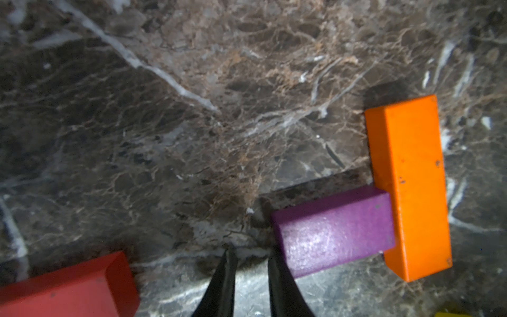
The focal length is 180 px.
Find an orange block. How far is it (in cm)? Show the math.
Location: (402, 126)
Edges: (400, 102), (424, 276)
Size in the image = √((424 - 400)² + (276 - 102)²) = 176 px
True size ≈ 8.8 cm
Depth = focal length · true size / size in the image = 180 · 8.8 / 176 = 9.0 cm
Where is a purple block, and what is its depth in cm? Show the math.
Location: (337, 229)
Edges: (280, 246), (392, 213)
Size in the image = √((392 - 280)² + (246 - 213)²) = 117 px
True size ≈ 5.9 cm
Depth = focal length · true size / size in the image = 180 · 5.9 / 117 = 9.1 cm
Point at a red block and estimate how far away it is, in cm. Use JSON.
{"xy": [90, 288], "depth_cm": 7.5}
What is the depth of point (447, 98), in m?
0.103
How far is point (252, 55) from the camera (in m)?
0.088
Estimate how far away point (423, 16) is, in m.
0.097
